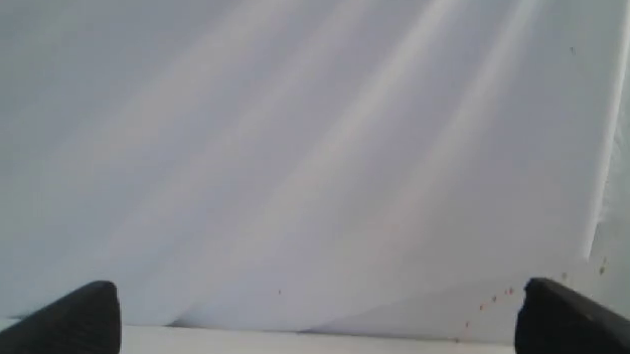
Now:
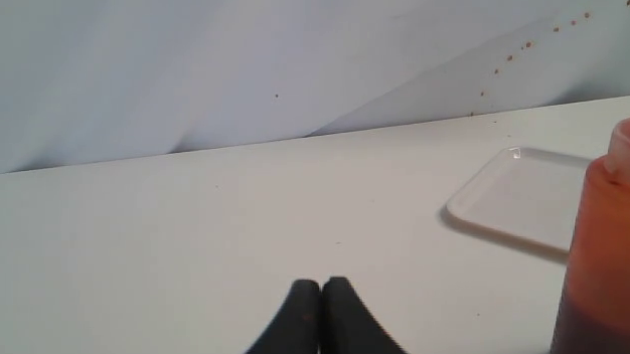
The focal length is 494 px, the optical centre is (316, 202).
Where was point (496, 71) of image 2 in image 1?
[481, 308]
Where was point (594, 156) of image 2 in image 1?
out of view
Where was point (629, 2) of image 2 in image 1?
[602, 271]
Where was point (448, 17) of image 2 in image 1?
[443, 254]
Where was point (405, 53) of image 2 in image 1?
[402, 276]
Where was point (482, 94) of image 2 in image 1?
[467, 324]
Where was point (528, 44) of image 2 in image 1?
[511, 290]
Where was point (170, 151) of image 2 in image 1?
[169, 324]
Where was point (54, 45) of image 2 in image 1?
[98, 215]
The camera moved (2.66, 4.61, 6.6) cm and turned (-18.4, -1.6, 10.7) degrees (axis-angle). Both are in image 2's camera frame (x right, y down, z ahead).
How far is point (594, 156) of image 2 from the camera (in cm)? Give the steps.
In image 1: out of view, so can't triangulate
Depth by eye ≈ 59.4 cm
